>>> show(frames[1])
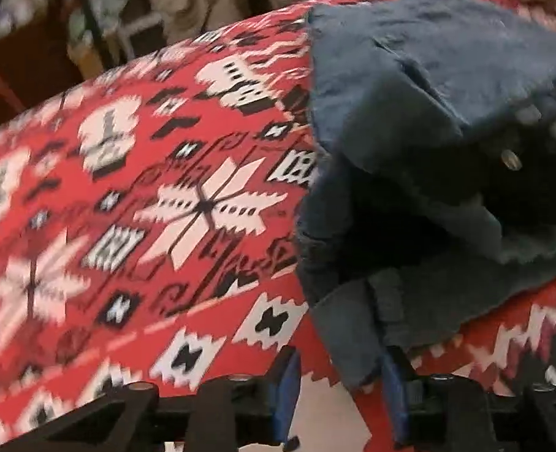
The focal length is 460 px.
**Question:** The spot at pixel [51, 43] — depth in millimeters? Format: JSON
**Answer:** {"estimate_mm": 1477}

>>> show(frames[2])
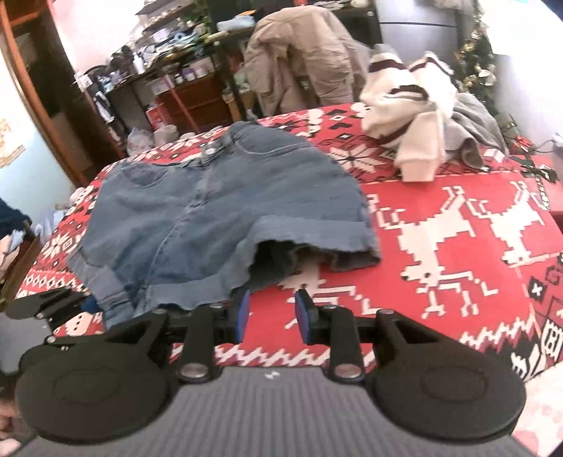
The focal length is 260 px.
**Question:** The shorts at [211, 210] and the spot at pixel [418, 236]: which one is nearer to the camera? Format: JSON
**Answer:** {"estimate": "spot at pixel [418, 236]"}

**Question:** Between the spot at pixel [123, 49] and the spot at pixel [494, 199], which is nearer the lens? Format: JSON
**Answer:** {"estimate": "spot at pixel [494, 199]"}

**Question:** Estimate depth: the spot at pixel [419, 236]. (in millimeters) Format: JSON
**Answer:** {"estimate_mm": 231}

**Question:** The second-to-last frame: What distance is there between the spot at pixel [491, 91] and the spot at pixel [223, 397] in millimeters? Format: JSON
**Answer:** {"estimate_mm": 278}

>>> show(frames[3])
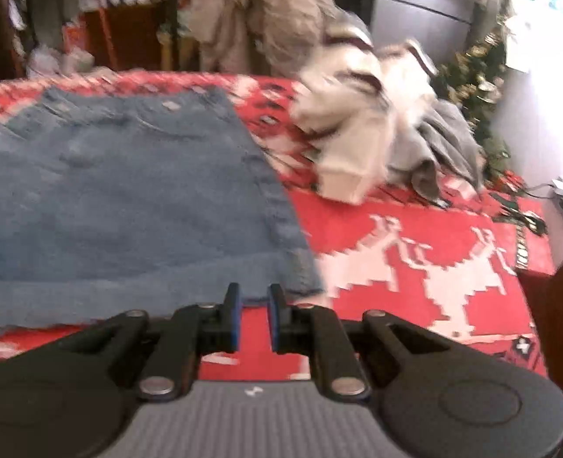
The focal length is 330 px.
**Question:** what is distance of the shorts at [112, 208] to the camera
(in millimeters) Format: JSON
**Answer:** {"estimate_mm": 252}

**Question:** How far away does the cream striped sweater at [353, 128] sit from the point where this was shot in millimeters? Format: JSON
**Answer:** {"estimate_mm": 261}

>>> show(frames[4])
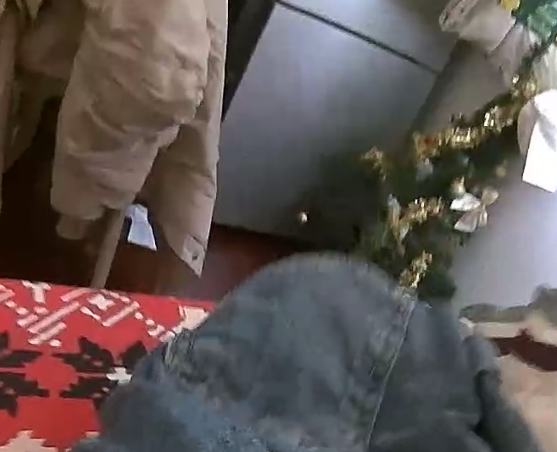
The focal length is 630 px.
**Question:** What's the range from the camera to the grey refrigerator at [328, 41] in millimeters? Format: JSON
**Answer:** {"estimate_mm": 1462}

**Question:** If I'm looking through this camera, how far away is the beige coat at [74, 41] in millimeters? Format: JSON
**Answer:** {"estimate_mm": 884}

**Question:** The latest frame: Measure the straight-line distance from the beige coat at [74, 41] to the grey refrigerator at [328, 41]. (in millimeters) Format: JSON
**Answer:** {"estimate_mm": 727}

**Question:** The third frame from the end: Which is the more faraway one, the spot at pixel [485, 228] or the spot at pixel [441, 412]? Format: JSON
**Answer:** {"estimate": "spot at pixel [485, 228]"}

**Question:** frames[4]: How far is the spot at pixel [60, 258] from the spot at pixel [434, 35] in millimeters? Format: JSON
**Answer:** {"estimate_mm": 1049}

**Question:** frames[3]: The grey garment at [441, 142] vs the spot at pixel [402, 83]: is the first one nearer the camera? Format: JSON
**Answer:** {"estimate": false}

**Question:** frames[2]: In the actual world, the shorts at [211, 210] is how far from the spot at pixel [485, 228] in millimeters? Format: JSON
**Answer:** {"estimate_mm": 330}

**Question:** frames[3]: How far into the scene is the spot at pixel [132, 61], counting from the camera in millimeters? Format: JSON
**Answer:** {"estimate_mm": 1581}

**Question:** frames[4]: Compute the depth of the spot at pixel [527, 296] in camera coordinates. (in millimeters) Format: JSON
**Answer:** {"estimate_mm": 1329}

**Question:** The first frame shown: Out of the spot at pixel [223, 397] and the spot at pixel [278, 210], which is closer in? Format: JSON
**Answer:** {"estimate": "spot at pixel [223, 397]"}

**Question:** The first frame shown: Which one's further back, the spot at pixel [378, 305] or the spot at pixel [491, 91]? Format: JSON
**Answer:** {"estimate": "spot at pixel [491, 91]"}

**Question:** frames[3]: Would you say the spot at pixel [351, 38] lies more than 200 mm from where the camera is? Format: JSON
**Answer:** {"estimate": true}

